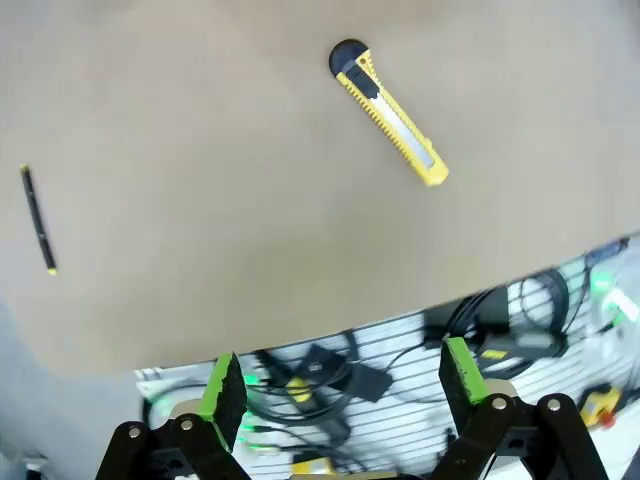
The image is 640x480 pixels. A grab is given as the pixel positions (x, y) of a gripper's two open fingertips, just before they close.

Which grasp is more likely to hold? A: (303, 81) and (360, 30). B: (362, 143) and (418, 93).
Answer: B

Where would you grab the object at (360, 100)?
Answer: [[365, 131], [411, 100]]

